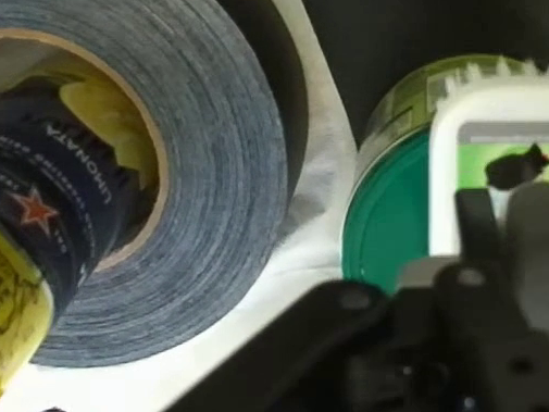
From where this photo was taken, how far away is the tape roll at 186,79?
Answer:
233 millimetres
I want the depth gap: how far behind point 466,295 is point 415,150?
Answer:
89 millimetres
Depth estimate for the lid at 391,220, please.
Answer:
217 millimetres
